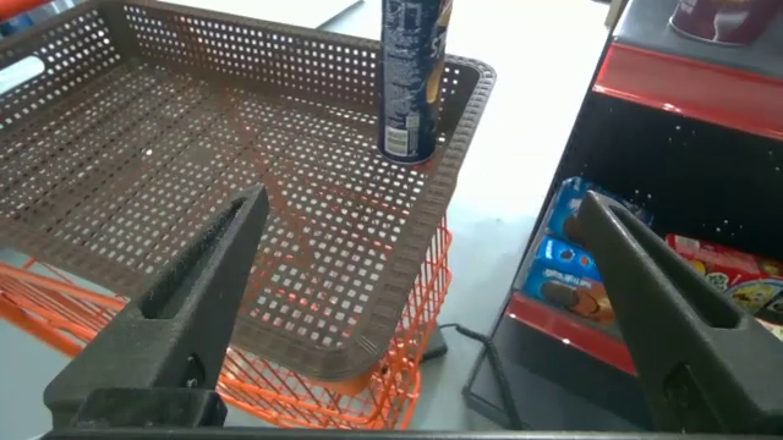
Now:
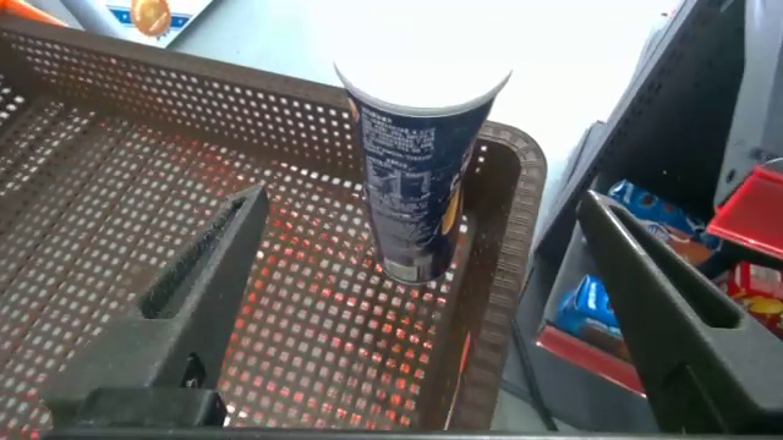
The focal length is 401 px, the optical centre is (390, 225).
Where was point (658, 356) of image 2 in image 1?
on the gripper
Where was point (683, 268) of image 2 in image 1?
on the gripper
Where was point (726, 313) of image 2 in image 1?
on the gripper
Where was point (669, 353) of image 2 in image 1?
on the gripper
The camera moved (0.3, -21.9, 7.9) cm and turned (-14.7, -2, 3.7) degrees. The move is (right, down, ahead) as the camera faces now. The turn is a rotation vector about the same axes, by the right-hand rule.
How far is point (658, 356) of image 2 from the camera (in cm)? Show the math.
Match in image 1: it moves with the camera, so can't triangulate
Depth by eye: about 9.0 cm
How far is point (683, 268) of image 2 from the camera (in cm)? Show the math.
Match in image 1: it moves with the camera, so can't triangulate
Depth by eye: about 9.2 cm
